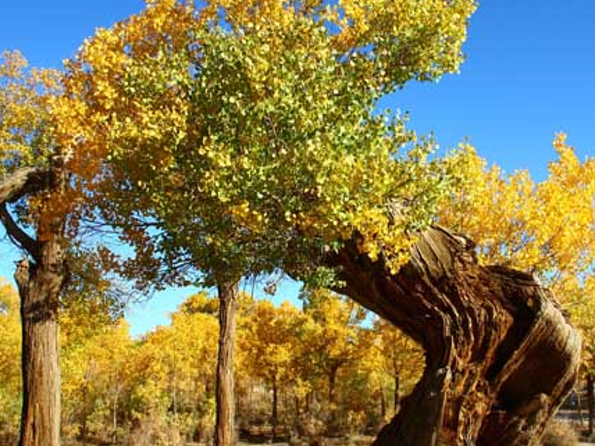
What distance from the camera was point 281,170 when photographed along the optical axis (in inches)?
319

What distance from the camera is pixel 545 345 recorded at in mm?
10576

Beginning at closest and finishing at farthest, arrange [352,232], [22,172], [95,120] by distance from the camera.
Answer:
1. [352,232]
2. [95,120]
3. [22,172]

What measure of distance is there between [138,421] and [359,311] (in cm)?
1118

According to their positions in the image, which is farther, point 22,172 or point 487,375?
point 22,172

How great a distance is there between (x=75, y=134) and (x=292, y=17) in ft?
14.0

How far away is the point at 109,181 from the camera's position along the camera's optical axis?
1032 cm

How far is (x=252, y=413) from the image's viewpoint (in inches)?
1555

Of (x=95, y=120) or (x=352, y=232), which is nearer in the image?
(x=352, y=232)

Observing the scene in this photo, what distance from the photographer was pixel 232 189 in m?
8.04

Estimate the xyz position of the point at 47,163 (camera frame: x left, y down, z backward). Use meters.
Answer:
(5.56, -1.33, -15.10)

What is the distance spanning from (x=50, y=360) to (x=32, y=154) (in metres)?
4.67

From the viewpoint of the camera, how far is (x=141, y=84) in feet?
30.5

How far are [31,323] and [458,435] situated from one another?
997 centimetres

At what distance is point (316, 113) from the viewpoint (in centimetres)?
810

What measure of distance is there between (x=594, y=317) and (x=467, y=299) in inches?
417

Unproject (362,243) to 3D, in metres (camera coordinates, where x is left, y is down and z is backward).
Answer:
(-0.98, 0.31, -9.67)

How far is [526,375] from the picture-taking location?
36.0 ft

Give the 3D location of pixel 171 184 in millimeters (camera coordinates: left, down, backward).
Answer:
(1689, -524, -8961)

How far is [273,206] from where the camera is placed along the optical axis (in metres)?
8.72

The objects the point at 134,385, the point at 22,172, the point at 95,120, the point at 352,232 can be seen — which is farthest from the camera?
the point at 134,385

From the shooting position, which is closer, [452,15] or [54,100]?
[452,15]

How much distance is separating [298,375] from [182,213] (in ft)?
77.9
